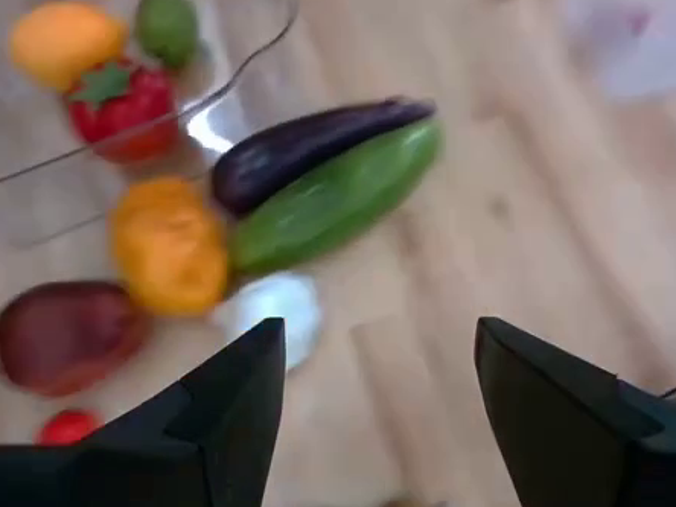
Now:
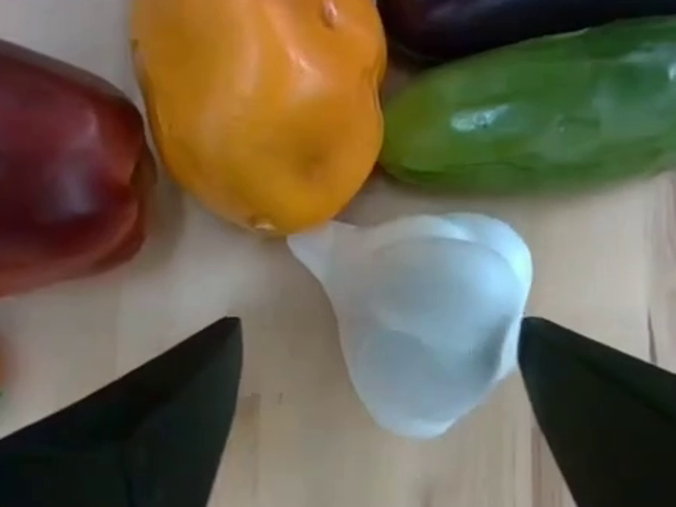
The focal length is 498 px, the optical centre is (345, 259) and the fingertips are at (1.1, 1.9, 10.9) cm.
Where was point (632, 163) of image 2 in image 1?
[361, 222]
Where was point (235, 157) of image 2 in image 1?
[159, 292]
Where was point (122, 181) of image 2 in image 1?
[125, 317]
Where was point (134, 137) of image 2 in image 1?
[125, 299]
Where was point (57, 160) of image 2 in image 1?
[98, 318]
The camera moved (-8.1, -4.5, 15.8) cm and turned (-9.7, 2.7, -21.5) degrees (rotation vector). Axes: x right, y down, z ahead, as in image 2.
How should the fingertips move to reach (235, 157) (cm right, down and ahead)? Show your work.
In image 1: (159, 292)
Lens distortion: small
Without the rotation = (159, 292) rotated by (9.7, -2.7, 21.5) degrees = (146, 132)
Parallax in x = 146 - 235 = -89 px
Pixels from centre = 146 - 345 = -199 px
Depth = (focal length × move right - pixels from centre × move ahead) / parallax = (498 × (-8.1) - (-199) × 15.8) / (-89) = (-4033.8 - (-3144.2)) / (-89) = -889.6 / (-89) = 10.0 cm
Right of the camera = (x - centre x) × depth / focal length = (235 - 345) × 10.0 / 498 = -2.2 cm
Down from the camera = (y - centre y) × depth / focal length = (157 - 259) × 10.0 / 498 = -2.0 cm
From the fingertips = (right, down, depth) - fingertips = (-2.2, -2.0, 10.0) - (1.1, 1.9, 10.9) = (-3.3, -3.9, -0.9) cm
Between the fingers? no
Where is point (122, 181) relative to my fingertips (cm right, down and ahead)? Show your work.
In image 1: (125, 317)
Lens distortion: small
Without the rotation = (125, 317) rotated by (9.7, -2.7, 21.5) degrees = (104, 143)
Parallax in y = 143 - 181 = -38 px
Pixels from centre = 143 - 259 = -116 px
Depth = (focal length × move down - pixels from centre × move ahead) / parallax = (498 × (-4.5) - (-116) × 15.8) / (-38) = (-2241 - (-1832.8)) / (-38) = -408.2 / (-38) = 10.7 cm
Right of the camera = (x - centre x) × depth / focal length = (122 - 345) × 10.7 / 498 = -4.8 cm
Down from the camera = (y - centre y) × depth / focal length = (181 - 259) × 10.7 / 498 = -1.7 cm
From the fingertips = (right, down, depth) - fingertips = (-4.8, -1.7, 10.7) - (1.1, 1.9, 10.9) = (-5.9, -3.6, -0.2) cm
Between the fingers? no
